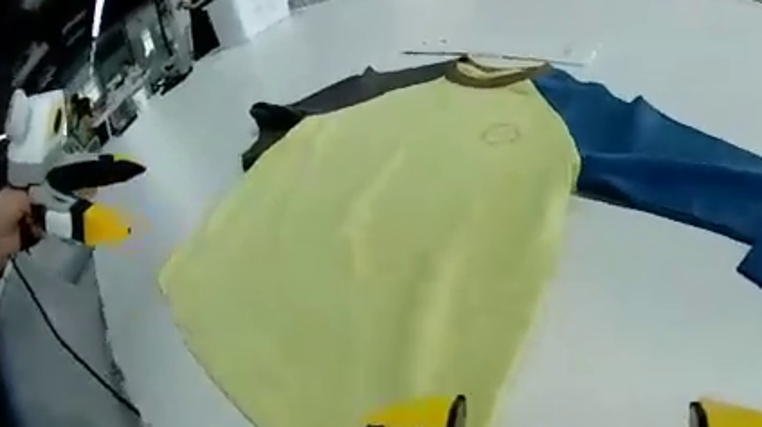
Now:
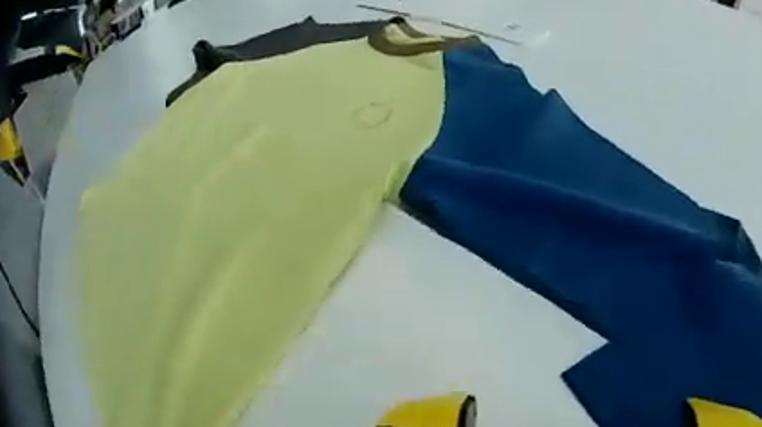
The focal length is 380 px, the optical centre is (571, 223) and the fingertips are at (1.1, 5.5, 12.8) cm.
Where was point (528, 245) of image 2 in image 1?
[681, 199]
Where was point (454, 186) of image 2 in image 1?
[618, 170]
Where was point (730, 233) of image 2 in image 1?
out of view
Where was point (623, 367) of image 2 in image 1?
out of view
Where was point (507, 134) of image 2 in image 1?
[622, 130]
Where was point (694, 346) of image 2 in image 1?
out of view
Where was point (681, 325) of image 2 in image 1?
out of view
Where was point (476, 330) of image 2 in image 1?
[674, 258]
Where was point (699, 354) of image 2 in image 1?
out of view
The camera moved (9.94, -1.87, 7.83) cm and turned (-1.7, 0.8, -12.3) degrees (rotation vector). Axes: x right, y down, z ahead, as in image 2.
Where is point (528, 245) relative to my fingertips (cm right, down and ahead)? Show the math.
Match in image 1: (681, 199)
Lens distortion: small
Corrected for the turn = (681, 199) rotated by (1.7, -0.8, 12.3) degrees = (679, 211)
Shift in x = 679 − 528 = 151 px
Pixels from centre = 679 − 571 = 108 px
Depth = (focal length × move right − pixels from centre × move ahead) ÷ shift = (380 × 9.94 − 108 × 7.83) ÷ 151 = (3777.2 − 845.64) ÷ 151 = 2931.56 ÷ 151 = 19.4 cm
Right of the camera = (x − centre x) × depth ÷ focal length = (528 − 571) × 19.4 ÷ 380 = -2.2 cm
Down from the camera = (y − centre y) × depth ÷ focal length = (245 − 223) × 19.4 ÷ 380 = 1.1 cm
From the fingertips = (right, down, depth) − fingertips = (-2.2, 1.1, 19.4) − (1.1, 5.5, 12.8) = (-3.3, -4.4, 6.6) cm
Is that point where the fingertips would close? no
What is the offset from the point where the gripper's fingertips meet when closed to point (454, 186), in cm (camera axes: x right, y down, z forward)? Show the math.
Match in image 1: (618, 170)
Lens distortion: small
Corrected for the turn = (618, 170) rotated by (1.7, -0.8, 12.3) degrees = (624, 169)
Shift in x = 624 − 454 = 170 px
Pixels from centre = 624 − 571 = 53 px
Depth = (focal length × move right − pixels from centre × move ahead) ÷ shift = (380 × 9.94 − 53 × 7.83) ÷ 170 = (3777.2 − 414.99) ÷ 170 = 3362.21 ÷ 170 = 19.8 cm
Right of the camera ≈ -6.3 cm
Down from the camera ≈ -2.0 cm
From the fingertips = (right, down, depth) − fingertips = (-6.3, -2.0, 19.8) − (1.1, 5.5, 12.8) = (-7.4, -7.5, 7.0) cm
Is that point where the fingertips would close? no
